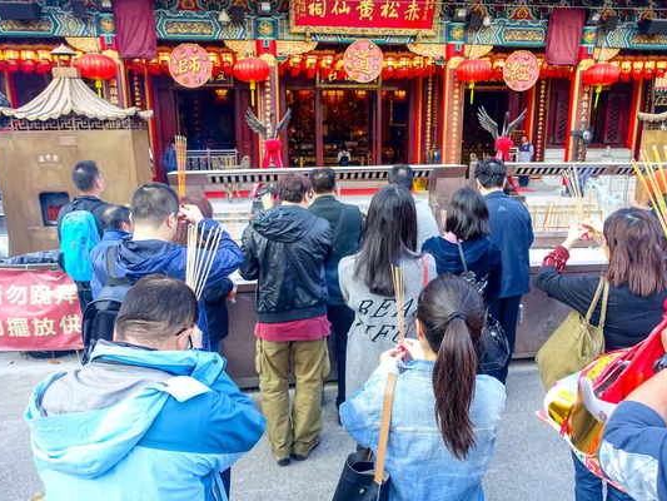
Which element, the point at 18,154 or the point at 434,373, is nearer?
the point at 434,373

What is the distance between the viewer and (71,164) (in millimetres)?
5532

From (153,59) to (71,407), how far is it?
8882 millimetres

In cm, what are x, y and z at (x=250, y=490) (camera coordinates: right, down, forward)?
(-39, 114, 239)

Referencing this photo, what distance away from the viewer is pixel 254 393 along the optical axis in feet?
10.8

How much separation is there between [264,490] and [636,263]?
1886 mm

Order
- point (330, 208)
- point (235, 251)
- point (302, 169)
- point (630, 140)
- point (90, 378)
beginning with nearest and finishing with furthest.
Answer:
point (90, 378), point (235, 251), point (330, 208), point (302, 169), point (630, 140)

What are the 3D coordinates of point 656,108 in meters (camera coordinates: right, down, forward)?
(7.99, -3.52, 12.26)

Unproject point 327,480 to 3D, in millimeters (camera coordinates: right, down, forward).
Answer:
(-30, 1124, 2454)

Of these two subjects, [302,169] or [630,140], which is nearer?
[302,169]

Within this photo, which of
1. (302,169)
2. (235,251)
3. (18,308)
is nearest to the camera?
(235,251)

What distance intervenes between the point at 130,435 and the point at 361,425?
0.56 meters

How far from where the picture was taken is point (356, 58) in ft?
26.7

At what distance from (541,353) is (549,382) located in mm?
122

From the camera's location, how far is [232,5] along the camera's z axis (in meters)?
8.52

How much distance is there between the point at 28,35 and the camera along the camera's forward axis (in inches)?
323

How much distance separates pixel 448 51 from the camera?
368 inches

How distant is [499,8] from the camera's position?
9.19 m

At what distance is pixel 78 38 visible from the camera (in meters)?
8.29

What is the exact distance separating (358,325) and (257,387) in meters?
1.41

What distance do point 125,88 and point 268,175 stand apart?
5.35m

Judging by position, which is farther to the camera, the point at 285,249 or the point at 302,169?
the point at 302,169

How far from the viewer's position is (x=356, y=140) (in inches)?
518
